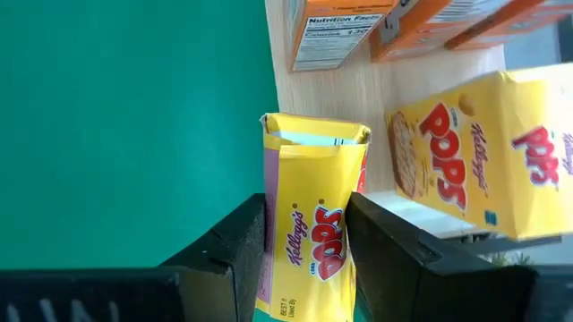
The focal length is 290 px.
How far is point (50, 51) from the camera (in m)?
0.376
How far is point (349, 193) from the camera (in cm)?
10.4
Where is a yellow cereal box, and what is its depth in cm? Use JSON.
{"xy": [482, 139], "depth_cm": 15.2}
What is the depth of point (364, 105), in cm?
25.4
